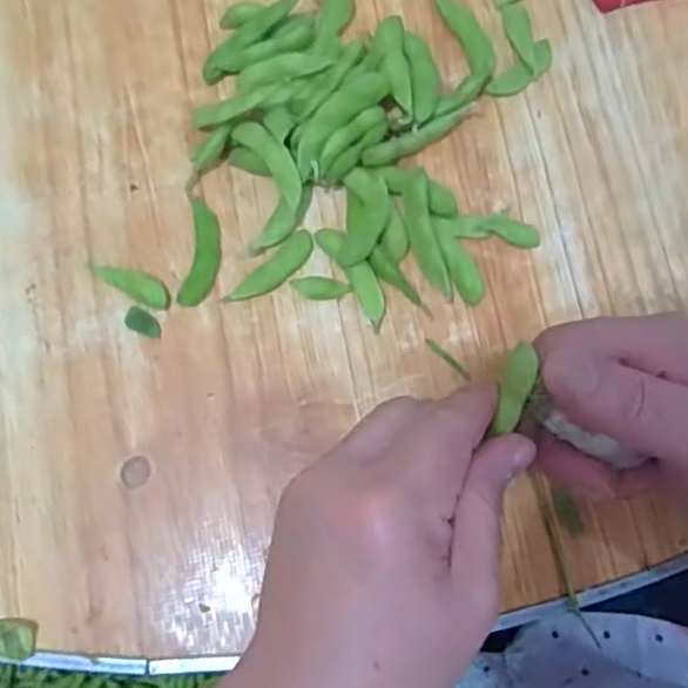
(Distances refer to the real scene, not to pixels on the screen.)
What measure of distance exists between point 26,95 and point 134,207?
8.0 centimetres

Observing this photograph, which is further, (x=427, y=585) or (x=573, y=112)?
(x=573, y=112)

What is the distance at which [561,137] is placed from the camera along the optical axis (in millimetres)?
333

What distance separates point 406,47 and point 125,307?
17.7 centimetres

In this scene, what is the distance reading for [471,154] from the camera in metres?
0.331

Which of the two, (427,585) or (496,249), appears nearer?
(427,585)

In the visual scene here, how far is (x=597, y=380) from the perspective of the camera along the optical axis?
210 millimetres

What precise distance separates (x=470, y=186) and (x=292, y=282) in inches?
3.67

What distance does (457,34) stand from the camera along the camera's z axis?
1.113ft

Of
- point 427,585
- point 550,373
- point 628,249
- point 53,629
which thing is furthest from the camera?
point 628,249

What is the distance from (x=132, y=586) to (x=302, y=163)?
0.630 feet

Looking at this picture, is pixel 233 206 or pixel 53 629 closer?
pixel 53 629

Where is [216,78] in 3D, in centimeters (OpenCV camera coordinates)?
(-6.1, -12.6, 34.0)

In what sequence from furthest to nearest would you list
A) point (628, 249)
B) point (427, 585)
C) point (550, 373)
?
point (628, 249), point (550, 373), point (427, 585)

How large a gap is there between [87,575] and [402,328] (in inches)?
6.60

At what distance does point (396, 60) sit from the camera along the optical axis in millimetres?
328

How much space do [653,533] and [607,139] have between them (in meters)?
0.177

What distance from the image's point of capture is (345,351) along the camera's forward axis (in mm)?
312

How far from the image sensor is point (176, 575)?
295 millimetres

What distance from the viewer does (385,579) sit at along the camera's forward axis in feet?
0.591

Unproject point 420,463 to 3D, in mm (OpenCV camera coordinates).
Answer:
(21, 32, 192)

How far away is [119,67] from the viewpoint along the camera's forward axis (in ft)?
1.130

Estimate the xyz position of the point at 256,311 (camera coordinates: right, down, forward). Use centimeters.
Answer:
(-3.9, -1.4, 31.7)
